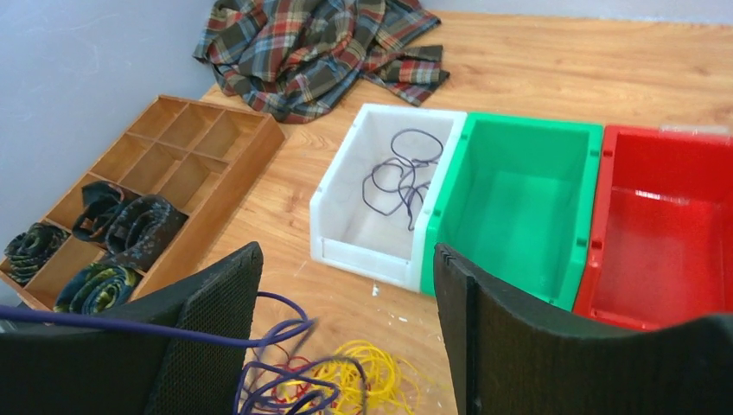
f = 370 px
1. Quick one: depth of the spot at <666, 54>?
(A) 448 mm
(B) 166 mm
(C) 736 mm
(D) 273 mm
A
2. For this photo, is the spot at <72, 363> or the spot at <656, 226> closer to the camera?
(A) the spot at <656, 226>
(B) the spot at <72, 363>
B
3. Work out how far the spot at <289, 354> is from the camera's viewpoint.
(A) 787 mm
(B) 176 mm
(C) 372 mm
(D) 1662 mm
C
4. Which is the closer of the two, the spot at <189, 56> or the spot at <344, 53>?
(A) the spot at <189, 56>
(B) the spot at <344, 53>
B
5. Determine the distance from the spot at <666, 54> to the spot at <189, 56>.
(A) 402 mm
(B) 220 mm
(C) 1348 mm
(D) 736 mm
D
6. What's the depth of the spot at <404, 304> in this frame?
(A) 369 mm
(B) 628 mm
A
